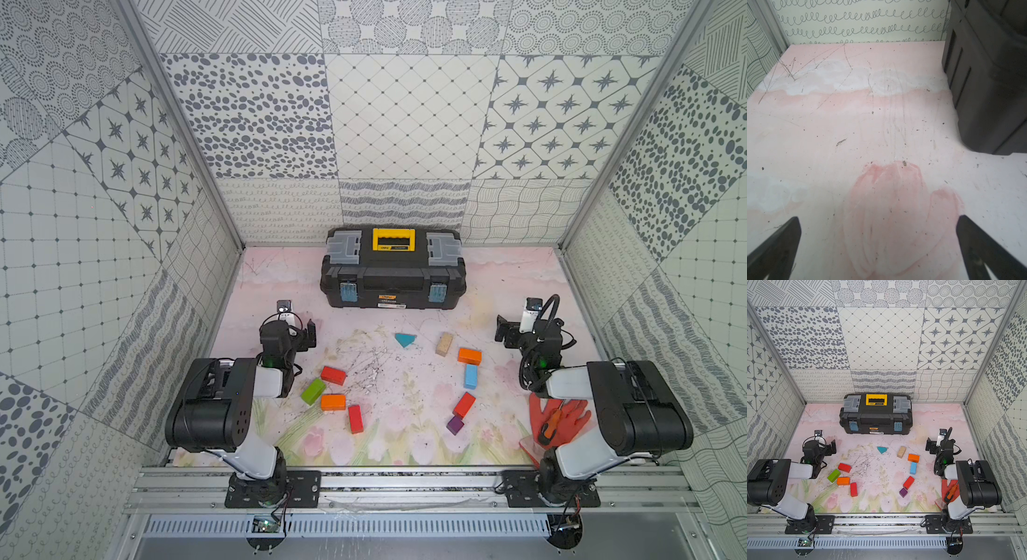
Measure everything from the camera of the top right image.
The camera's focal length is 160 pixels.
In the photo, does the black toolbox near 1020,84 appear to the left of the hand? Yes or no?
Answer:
no
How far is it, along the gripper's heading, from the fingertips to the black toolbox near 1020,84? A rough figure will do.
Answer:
2 inches
